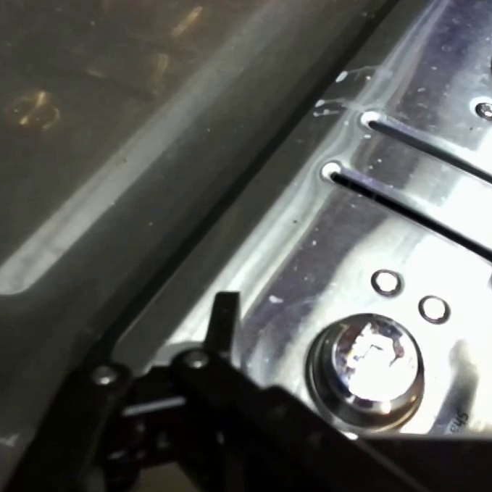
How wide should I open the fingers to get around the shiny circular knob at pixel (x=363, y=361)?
3.8cm
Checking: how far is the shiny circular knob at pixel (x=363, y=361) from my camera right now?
17.9cm
